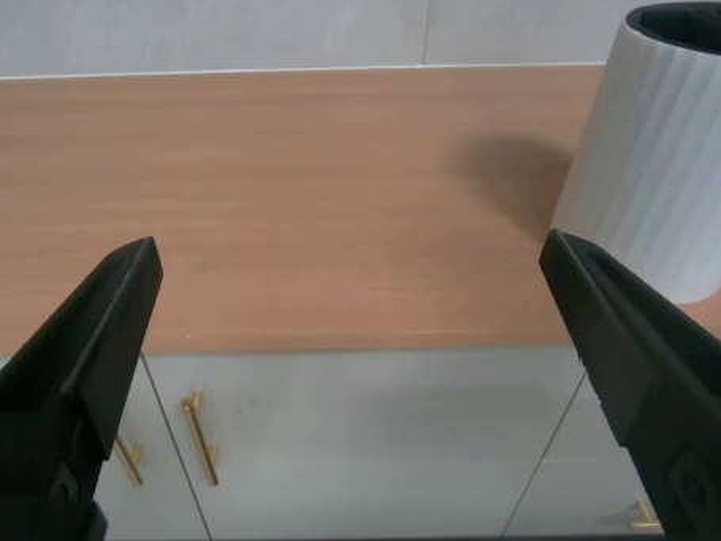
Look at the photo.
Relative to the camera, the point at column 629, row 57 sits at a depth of 385 mm.
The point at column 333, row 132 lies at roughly 687 mm from the camera.
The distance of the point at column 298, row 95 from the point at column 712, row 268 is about 577 mm.
